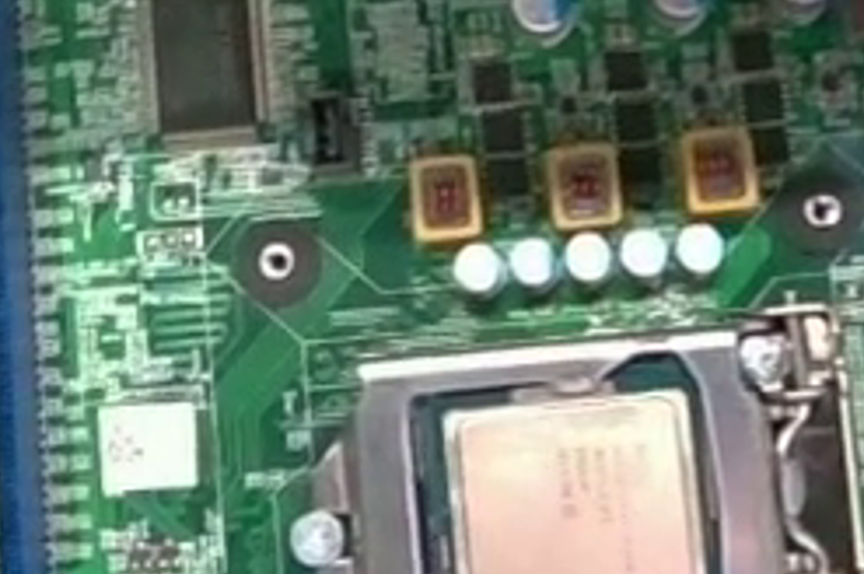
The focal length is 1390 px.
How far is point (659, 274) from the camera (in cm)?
18.8
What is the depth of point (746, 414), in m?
0.185
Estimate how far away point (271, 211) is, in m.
0.193
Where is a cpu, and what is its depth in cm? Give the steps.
Position in the image: (568, 516)
Opposite edges: (452, 527), (699, 504)
Apparent span = sqrt((699 - 452)^2 + (527 - 504)^2) = 248 px
Physical span: about 3.3 cm
Distance = focal length * physical span / apparent span = 1390 * 3.3 / 248 = 18.5 cm
